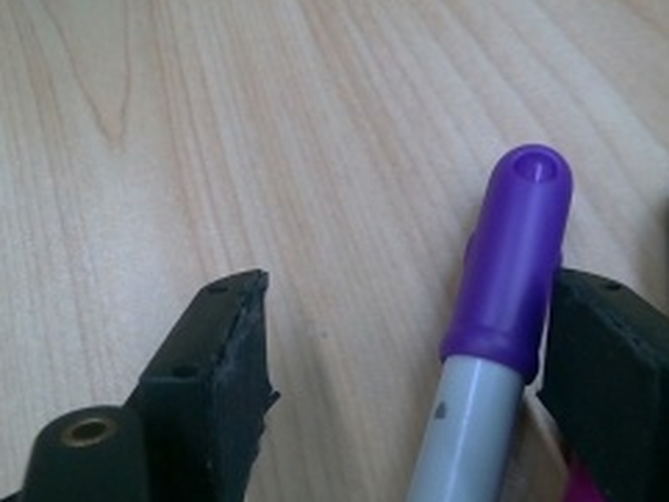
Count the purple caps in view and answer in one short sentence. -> There is one purple cap in view.
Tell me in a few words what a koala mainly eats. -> Eucalyptus leaves
Compared with the surface at 220,406, is the purple-capped marker seen at 506,273 farther from the camera? (yes/no) -> Yes
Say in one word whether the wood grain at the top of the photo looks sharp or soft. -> Soft
Work out how far the surface at 551,281 is from the purple-capped marker seen at 506,273. Reply in plain English. -> ~0.3 inches
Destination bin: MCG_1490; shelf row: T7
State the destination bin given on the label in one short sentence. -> The destination bin is MCG_1490.
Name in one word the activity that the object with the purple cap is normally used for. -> Writing
